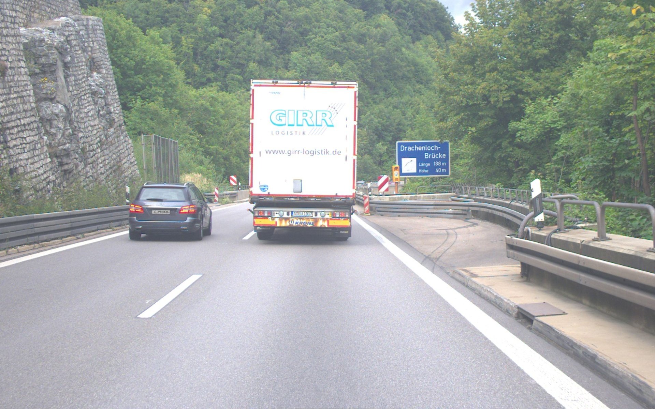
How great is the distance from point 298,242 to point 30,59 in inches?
395

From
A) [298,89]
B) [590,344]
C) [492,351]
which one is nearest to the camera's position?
[590,344]

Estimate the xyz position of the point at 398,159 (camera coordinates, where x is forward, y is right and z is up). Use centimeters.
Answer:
(5765, 360, 199)

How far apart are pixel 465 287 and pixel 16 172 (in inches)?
555

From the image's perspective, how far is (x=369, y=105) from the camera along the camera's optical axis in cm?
2656

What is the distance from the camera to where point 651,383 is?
8.08 m

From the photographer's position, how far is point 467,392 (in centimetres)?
848

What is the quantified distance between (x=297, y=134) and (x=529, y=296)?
13.5 metres

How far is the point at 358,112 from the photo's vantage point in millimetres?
26931

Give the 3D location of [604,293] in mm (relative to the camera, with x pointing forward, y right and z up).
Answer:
(11963, 2859, -946)

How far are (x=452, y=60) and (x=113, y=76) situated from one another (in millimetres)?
17982

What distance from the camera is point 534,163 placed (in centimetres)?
5492

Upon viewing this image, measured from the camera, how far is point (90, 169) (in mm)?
33699

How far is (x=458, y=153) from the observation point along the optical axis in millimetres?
65248

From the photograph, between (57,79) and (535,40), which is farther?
(535,40)

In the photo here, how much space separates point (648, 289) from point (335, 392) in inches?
124

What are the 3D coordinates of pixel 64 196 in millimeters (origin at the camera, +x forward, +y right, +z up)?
(29653, -6600, 103)

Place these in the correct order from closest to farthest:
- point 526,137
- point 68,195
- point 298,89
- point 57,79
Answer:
point 298,89 → point 68,195 → point 57,79 → point 526,137

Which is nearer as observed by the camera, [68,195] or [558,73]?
[68,195]

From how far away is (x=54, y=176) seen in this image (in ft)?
108

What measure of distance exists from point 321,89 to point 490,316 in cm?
1427

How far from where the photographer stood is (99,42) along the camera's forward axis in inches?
1912

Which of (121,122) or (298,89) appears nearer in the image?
(298,89)
